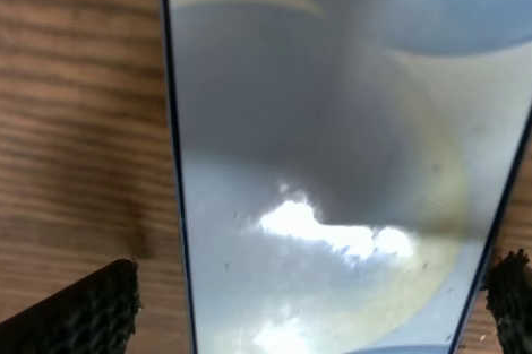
Right now, the phone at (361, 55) is 5.8 cm from the gripper tips.
